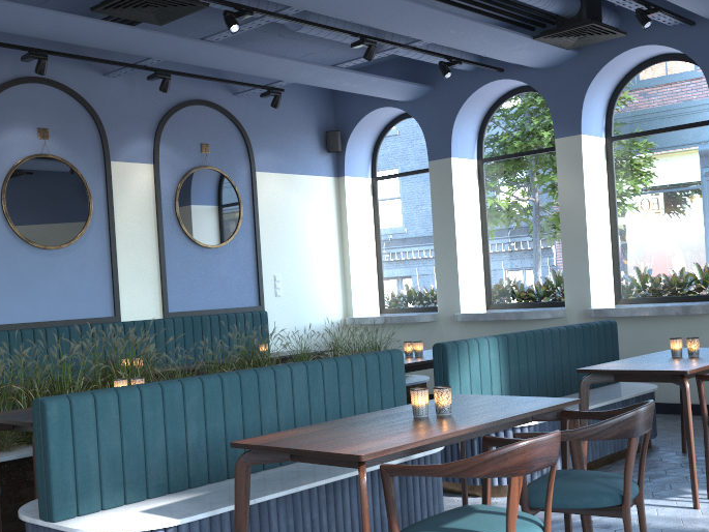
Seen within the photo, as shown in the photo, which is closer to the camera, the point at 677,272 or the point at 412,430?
the point at 412,430

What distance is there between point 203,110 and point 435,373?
201 inches

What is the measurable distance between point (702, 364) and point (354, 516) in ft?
7.39

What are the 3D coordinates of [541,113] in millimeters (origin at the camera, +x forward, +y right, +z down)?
(9698, 1987, -1617)

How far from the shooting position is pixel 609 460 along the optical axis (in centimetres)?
622

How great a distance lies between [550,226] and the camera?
9.65 meters

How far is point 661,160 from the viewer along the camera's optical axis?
877 centimetres

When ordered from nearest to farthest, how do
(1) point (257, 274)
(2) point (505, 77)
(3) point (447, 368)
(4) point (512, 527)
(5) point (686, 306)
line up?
(4) point (512, 527) < (3) point (447, 368) < (5) point (686, 306) < (2) point (505, 77) < (1) point (257, 274)

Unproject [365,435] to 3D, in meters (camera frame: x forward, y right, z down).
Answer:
(3.46, 0.04, 0.64)

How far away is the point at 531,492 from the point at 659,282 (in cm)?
576

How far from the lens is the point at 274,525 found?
3981 mm

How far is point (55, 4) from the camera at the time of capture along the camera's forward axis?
8046mm

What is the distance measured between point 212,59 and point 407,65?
2.89 metres

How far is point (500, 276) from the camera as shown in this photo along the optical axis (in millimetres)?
10105

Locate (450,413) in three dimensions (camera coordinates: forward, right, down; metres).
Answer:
(3.84, 0.41, 0.62)

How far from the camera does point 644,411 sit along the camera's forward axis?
3.46 meters

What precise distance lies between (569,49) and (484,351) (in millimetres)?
3895

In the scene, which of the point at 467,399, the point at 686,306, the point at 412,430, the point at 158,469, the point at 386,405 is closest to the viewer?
the point at 412,430

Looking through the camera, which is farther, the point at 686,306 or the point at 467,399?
the point at 686,306

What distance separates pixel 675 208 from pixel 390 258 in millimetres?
3680

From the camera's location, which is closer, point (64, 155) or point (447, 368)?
point (447, 368)

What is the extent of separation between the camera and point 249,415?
444 cm

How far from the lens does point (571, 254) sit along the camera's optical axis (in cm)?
891
